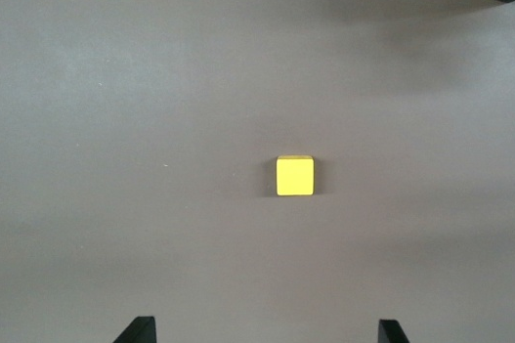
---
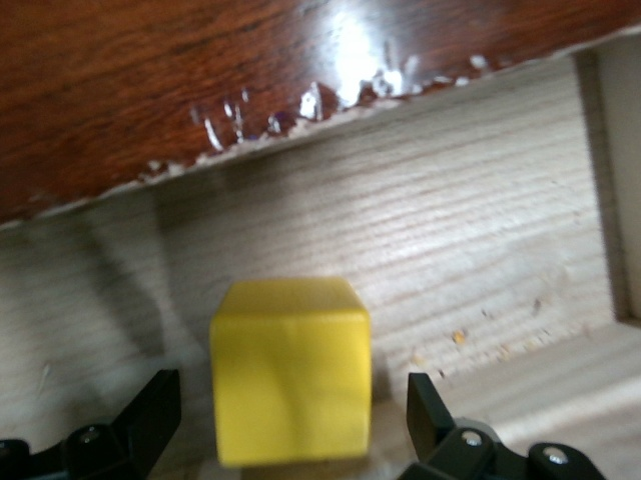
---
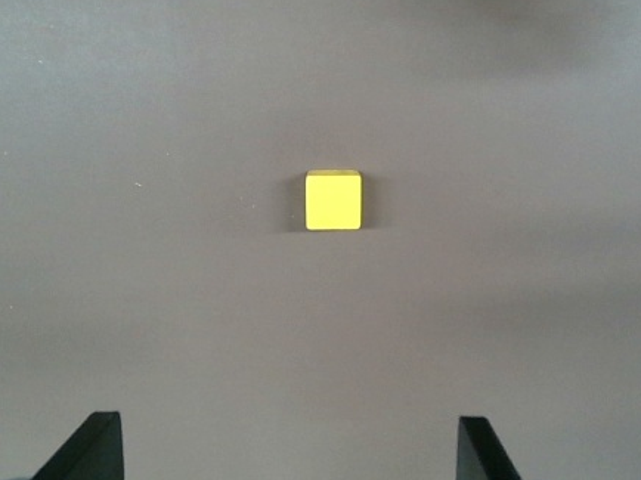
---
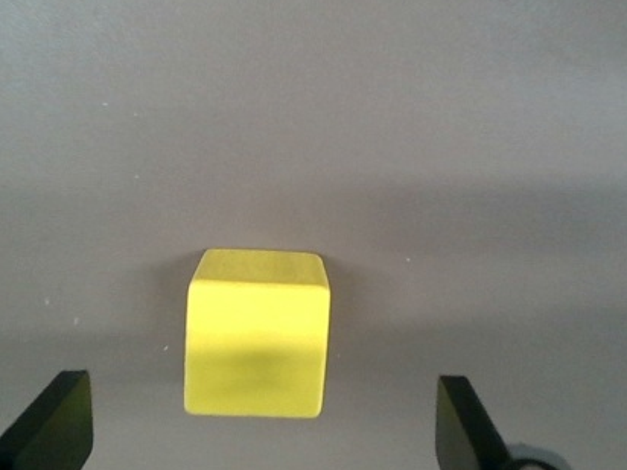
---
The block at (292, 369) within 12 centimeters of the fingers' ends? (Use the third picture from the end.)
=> yes
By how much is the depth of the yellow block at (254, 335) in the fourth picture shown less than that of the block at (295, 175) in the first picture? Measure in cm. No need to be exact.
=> 31 centimeters
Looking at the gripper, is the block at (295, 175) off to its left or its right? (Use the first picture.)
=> right
